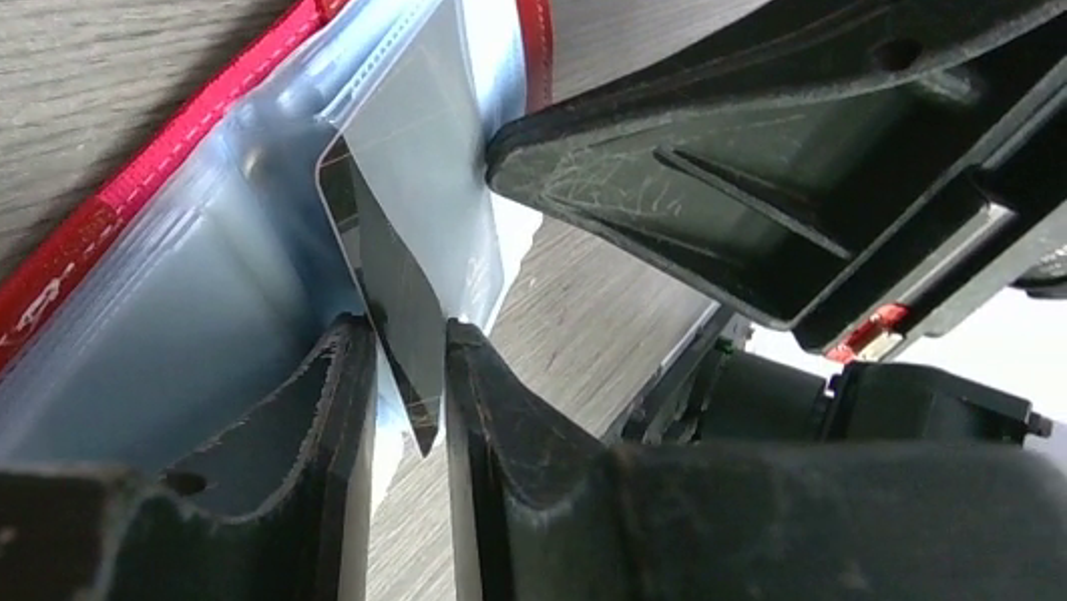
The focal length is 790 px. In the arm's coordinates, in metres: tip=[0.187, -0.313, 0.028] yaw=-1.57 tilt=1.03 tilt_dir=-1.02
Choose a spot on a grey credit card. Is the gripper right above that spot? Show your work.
Grey credit card: pixel (404, 169)
Going straight down, the gripper lands at: (400, 333)
Gap right in the image ≈ 0.008 m
Gap up in the image ≈ 0.030 m
Image right, in the arm's axes = (cos(yaw), sin(yaw)) = (cos(-1.57), sin(-1.57)) = (0.001, -1.000)
Image up, in the arm's axes = (-sin(yaw), cos(yaw)) = (1.000, 0.001)
Move = gap right × image right + gap up × image up = 0.008 × (0.001, -1.000) + 0.030 × (1.000, 0.001) = (0.030, -0.008) m
Goal = tip + move = (0.187, -0.313) + (0.030, -0.008) = (0.217, -0.321) m
Distance to move = √(0.030² + (-0.008)²) = 0.031 m
Lined up (within 0.02 m)? 0.031 ≥ 0.02, so no
